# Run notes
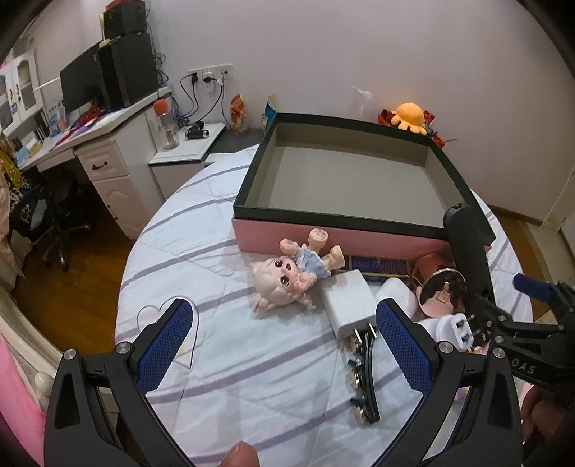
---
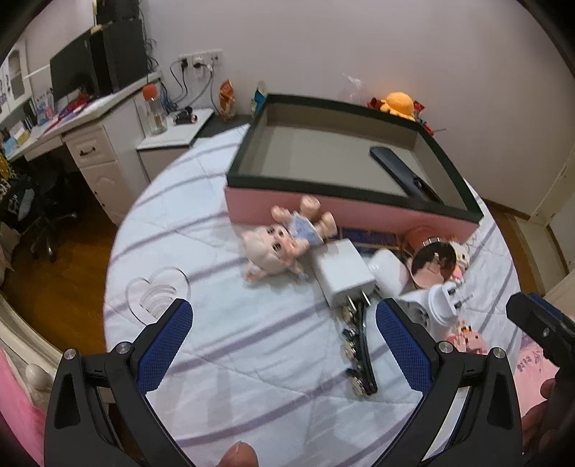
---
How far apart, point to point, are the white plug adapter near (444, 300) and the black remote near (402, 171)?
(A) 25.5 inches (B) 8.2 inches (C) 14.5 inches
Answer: B
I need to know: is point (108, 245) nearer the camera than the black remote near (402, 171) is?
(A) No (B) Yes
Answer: A
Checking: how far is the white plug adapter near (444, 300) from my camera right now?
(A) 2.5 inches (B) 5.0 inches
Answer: B
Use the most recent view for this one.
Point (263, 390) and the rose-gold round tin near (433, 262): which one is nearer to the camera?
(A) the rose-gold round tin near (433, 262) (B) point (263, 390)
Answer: B
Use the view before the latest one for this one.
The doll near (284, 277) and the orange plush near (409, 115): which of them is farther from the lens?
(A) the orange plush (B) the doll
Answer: A
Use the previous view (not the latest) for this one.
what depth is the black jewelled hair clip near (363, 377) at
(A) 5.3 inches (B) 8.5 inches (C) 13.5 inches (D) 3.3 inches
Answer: A
